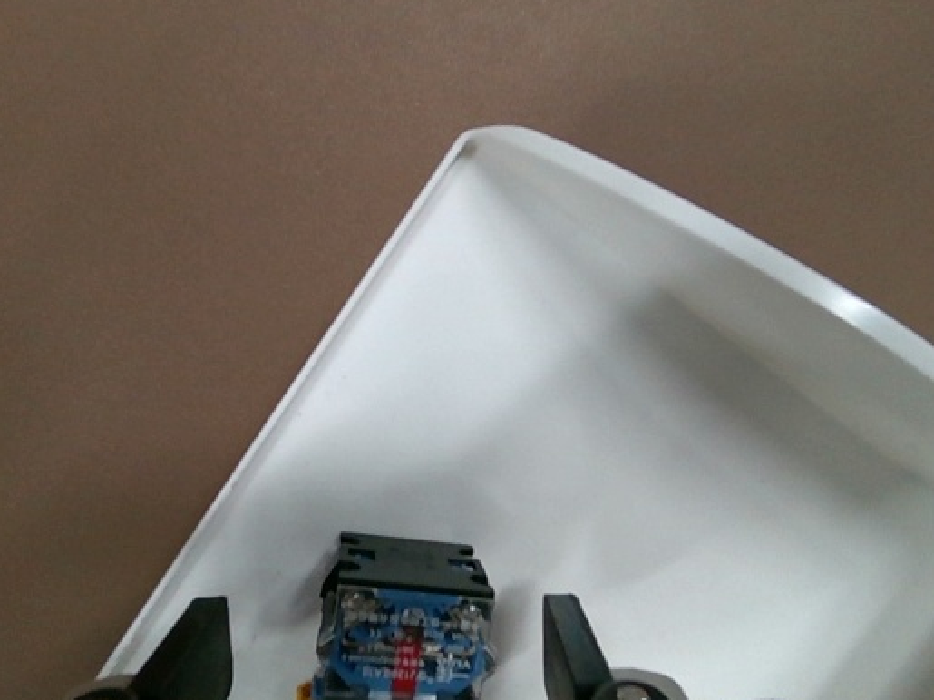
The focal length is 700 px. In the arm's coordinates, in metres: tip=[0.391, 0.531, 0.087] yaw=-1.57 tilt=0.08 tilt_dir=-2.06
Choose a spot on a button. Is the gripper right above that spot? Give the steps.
Button: pixel (401, 641)
Spot straight below the gripper: (386, 622)
Error right in the picture ≈ 0.003 m
Error up in the picture ≈ 0.006 m, ignoring height (the point only appears below the landing spot because of the viewpoint)
Picture right, in the arm's axes = (cos(yaw), sin(yaw)) = (cos(-1.57), sin(-1.57)) = (0.001, -1.000)
Picture up, in the arm's axes = (-sin(yaw), cos(yaw)) = (1.000, 0.001)
Move = error right * picture right + error up * picture up = 0.003 * (0.001, -1.000) + 0.006 * (1.000, 0.001) = (0.006, -0.003) m
New position = tip + move = (0.391, 0.531) + (0.006, -0.003) = (0.397, 0.528) m
Length of the move = sqrt(0.006^2 + (-0.003)^2) = 0.007 m
Lined up (within 0.02 m)? 0.007 < 0.02, so yes
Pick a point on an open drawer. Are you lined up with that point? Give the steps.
Open drawer: pixel (610, 457)
Spot straight below the gripper: (386, 622)
Error right in the picture ≈ 0.057 m
Error up in the picture ≈ 0.034 m
Picture right, in the arm's axes = (cos(yaw), sin(yaw)) = (cos(-1.57), sin(-1.57)) = (0.001, -1.000)
Picture up, in the arm's axes = (-sin(yaw), cos(yaw)) = (1.000, 0.001)
Move = error right * picture right + error up * picture up = 0.057 * (0.001, -1.000) + 0.034 * (1.000, 0.001) = (0.034, -0.057) m
New position = tip + move = (0.391, 0.531) + (0.034, -0.057) = (0.425, 0.474) m
Length of the move = sqrt(0.034^2 + (-0.057)^2) = 0.066 m
Lined up (within 0.02 m)? 0.066 >= 0.02, so no
